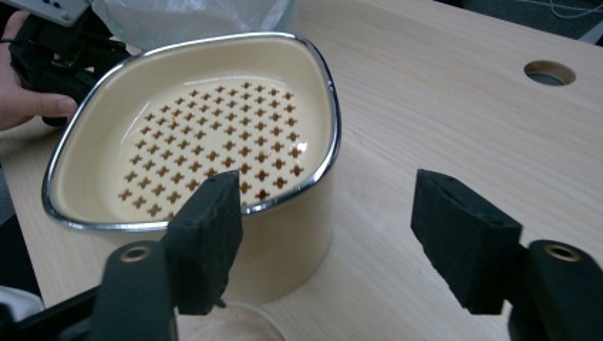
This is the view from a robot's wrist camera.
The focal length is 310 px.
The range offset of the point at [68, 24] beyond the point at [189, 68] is 4.6 cm.
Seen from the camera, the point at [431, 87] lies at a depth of 35.1 cm.
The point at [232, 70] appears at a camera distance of 21.8 cm.
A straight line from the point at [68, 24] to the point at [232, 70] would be 16.3 cm long.
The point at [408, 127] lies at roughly 31.6 cm from the camera.
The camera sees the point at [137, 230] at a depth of 12.0 cm.
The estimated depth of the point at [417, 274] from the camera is 22.5 cm.
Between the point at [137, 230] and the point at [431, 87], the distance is 33.5 cm.
